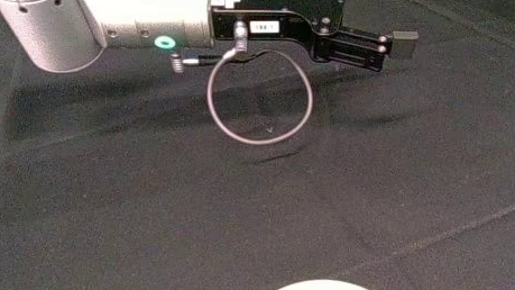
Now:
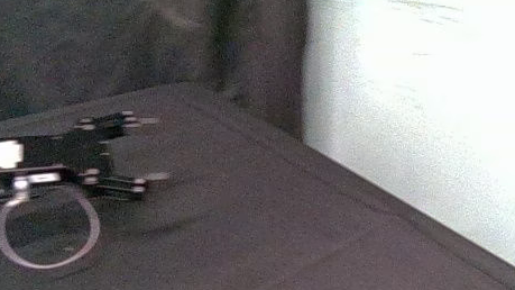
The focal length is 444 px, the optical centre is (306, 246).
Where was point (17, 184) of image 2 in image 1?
[236, 31]
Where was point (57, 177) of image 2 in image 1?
[277, 28]
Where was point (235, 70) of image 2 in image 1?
out of view
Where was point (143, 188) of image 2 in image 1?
[385, 48]
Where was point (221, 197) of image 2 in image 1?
[447, 91]
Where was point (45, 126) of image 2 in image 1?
hidden
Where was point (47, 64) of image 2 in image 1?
out of view
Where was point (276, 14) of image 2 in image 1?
out of view
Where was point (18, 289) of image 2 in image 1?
[219, 167]
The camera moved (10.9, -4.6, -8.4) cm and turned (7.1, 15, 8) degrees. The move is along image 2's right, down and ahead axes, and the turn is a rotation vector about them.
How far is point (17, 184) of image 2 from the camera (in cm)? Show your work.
Same point in image 1: (236, 31)
Lens distortion: small
With the camera's turn undone = (236, 31) rotated by (-7.1, -15, -8) degrees = (88, 100)
Disparity in y = 100 - 184 = -84 px
Pixels from centre = 100 - 246 = -146 px
Depth = (focal length * move down - pixels from centre * move ahead) / disparity = (444 * (-4.6) - (-146) * (-8.4)) / (-84) = (-2042.4 - 1226.4) / (-84) = -3268.8 / (-84) = 38.9 cm
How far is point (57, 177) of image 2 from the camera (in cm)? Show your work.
Same point in image 1: (277, 28)
Lens distortion: small
With the camera's turn undone = (277, 28) rotated by (-7.1, -15, -8) degrees = (133, 96)
Disparity in y = 96 - 177 = -81 px
Pixels from centre = 96 - 246 = -150 px
Depth = (focal length * move down - pixels from centre * move ahead) / disparity = (444 * (-4.6) - (-150) * (-8.4)) / (-81) = (-2042.4 - 1260) / (-81) = -3302.4 / (-81) = 40.8 cm
